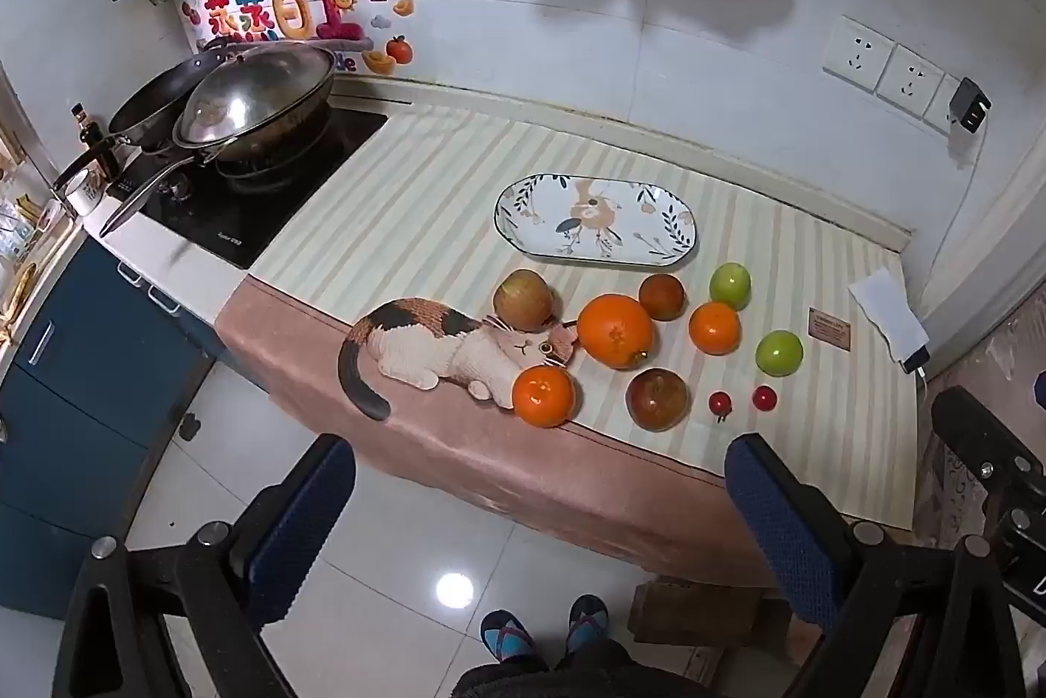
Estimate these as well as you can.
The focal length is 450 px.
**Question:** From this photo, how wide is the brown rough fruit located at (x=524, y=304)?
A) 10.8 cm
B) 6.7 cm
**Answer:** B)

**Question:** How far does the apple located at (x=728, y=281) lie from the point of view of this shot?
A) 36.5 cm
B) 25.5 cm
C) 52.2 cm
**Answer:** C)

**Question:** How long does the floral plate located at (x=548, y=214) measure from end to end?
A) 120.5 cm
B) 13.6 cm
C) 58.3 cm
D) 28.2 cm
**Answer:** D)

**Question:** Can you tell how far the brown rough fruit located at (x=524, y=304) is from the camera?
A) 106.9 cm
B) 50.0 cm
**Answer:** B)

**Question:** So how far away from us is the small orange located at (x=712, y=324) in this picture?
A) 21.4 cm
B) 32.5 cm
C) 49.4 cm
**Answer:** C)

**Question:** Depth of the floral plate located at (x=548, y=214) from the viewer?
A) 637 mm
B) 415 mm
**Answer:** A)

